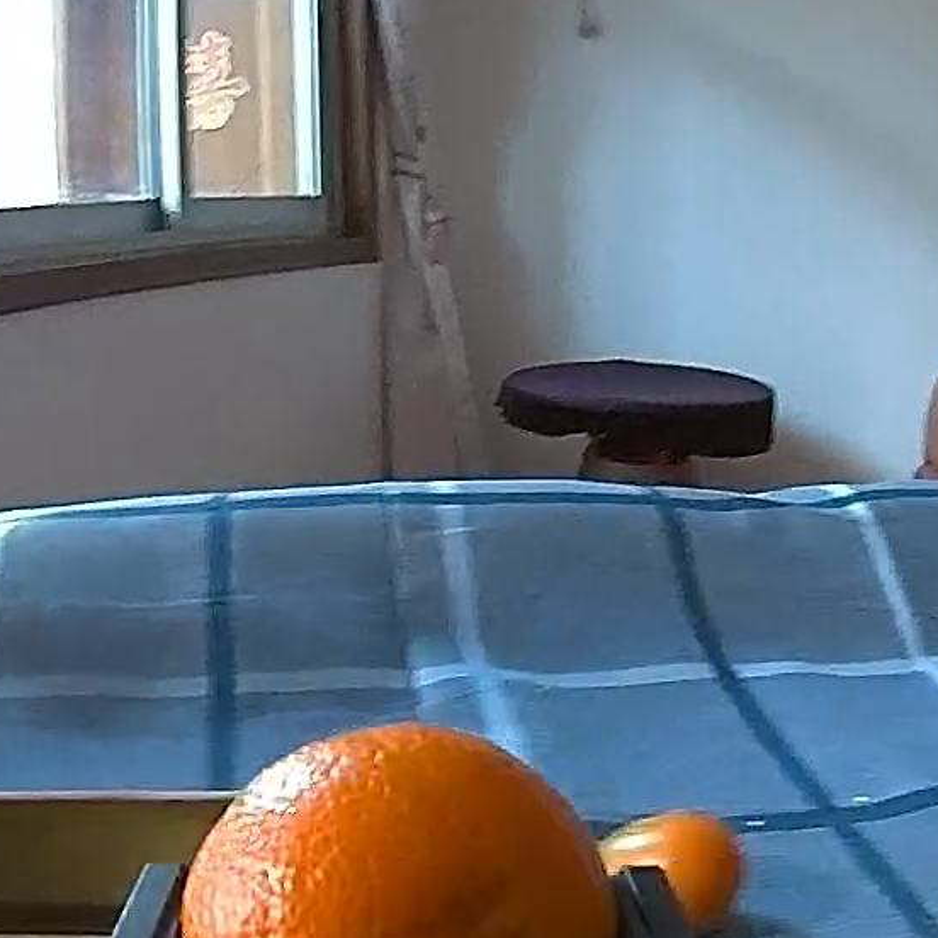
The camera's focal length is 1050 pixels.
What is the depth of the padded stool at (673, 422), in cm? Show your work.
True size ~ 58.6 cm
Endpoints: (499, 410), (772, 430)
Size in pixels = sqrt((772 - 499)**2 + (430 - 410)**2) = 274 px
Depth = focal length * true size / size in pixels = 1050 * 58.6 / 274 = 224.6 cm
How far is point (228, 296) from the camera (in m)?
1.925
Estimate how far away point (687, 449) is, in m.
2.133
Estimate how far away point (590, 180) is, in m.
2.461
